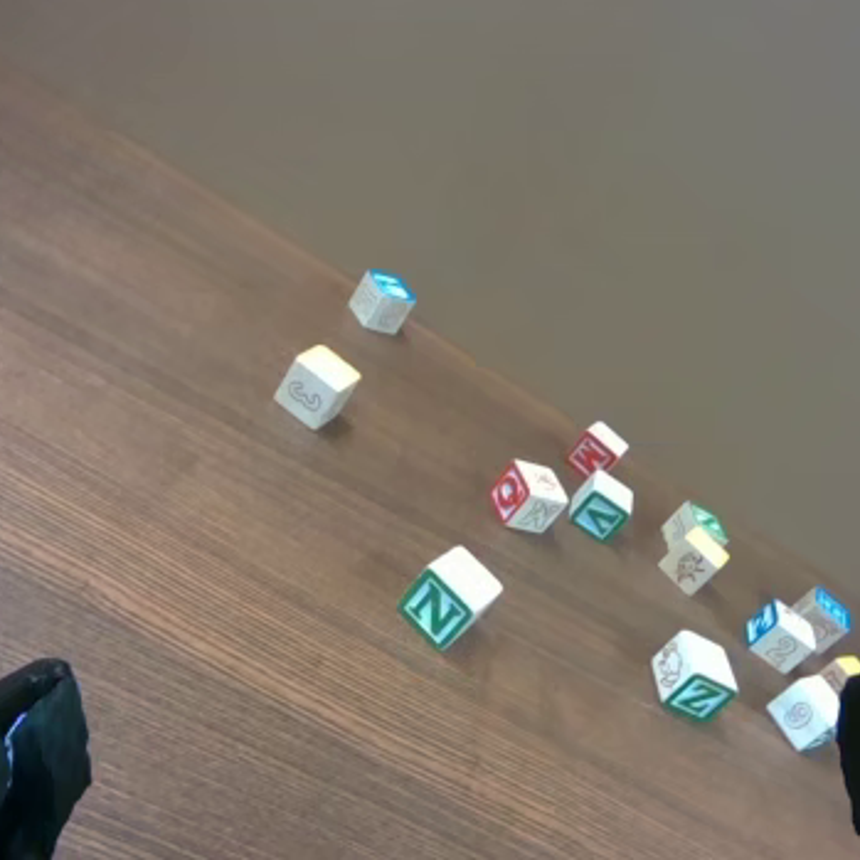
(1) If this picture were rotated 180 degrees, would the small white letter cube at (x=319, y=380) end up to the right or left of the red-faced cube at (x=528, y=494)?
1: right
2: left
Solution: 1
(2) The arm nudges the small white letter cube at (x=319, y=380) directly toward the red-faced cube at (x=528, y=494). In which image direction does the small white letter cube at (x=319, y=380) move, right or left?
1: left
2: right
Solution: 2
